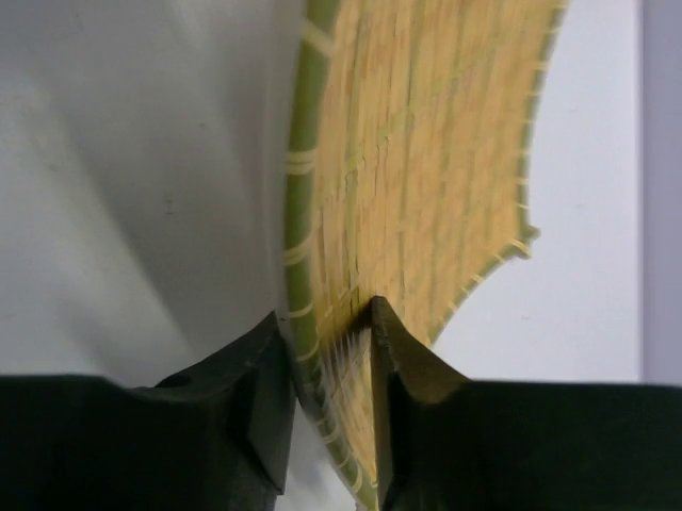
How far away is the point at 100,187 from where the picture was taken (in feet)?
0.422

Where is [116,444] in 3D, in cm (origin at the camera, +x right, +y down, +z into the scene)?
(-2.2, 1.8, 3.8)

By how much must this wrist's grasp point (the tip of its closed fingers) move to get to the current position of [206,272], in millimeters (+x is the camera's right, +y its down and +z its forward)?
(-47, -12, 5)

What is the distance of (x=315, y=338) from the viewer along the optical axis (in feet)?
0.370

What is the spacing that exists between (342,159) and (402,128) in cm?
4.0

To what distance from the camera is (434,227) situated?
0.189m

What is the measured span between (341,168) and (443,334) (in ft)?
0.545

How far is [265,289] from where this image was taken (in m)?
0.171

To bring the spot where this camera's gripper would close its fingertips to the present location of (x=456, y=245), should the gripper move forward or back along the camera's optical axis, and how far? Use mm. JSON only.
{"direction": "forward", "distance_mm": 68}

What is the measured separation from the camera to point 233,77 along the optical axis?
150mm

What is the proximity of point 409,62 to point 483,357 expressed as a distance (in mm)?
213

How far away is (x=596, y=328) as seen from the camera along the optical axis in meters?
0.406

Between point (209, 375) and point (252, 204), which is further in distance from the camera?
point (252, 204)

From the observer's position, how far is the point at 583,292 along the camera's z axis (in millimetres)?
374

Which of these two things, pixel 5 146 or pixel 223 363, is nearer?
pixel 223 363

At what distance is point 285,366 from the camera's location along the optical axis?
105mm

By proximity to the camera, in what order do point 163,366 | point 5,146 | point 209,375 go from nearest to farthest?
point 209,375 → point 5,146 → point 163,366

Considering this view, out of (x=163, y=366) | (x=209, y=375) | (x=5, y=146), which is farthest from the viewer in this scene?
(x=163, y=366)

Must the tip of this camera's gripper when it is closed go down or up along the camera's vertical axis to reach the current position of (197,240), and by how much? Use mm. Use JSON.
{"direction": "up", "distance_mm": 23}

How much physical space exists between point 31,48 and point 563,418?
149 millimetres

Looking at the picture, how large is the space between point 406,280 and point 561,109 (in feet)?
0.698

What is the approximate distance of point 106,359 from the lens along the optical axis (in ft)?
0.448

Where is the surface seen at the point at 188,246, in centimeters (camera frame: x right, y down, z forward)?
(-5.7, -0.3, 14.8)

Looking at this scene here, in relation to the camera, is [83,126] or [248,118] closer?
[83,126]

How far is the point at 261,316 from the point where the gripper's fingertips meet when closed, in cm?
3.8

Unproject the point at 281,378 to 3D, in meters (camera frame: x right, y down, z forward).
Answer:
(-0.016, 0.030, 0.102)

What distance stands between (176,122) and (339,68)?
0.231 ft
